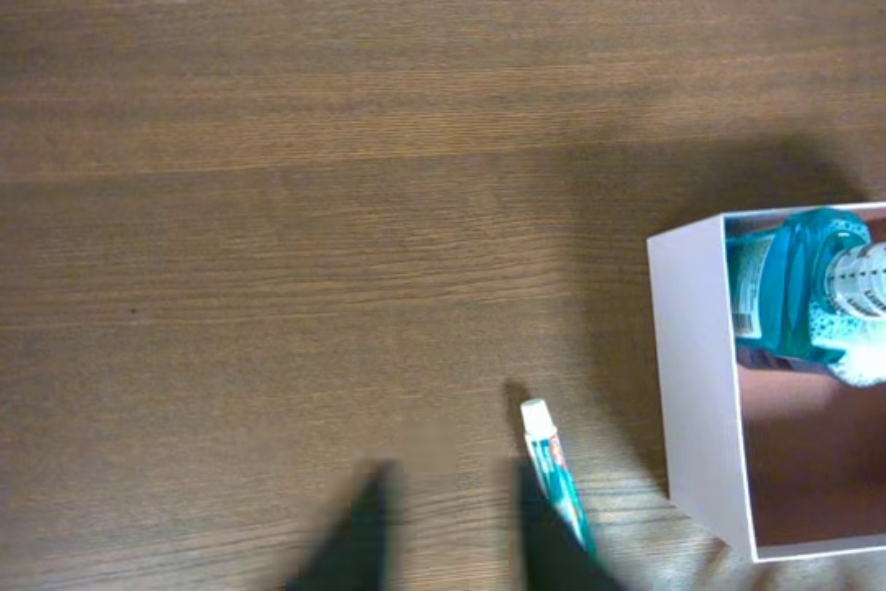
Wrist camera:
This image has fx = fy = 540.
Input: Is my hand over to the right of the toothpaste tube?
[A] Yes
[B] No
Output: B
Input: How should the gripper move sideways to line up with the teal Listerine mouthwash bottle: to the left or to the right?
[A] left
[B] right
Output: B
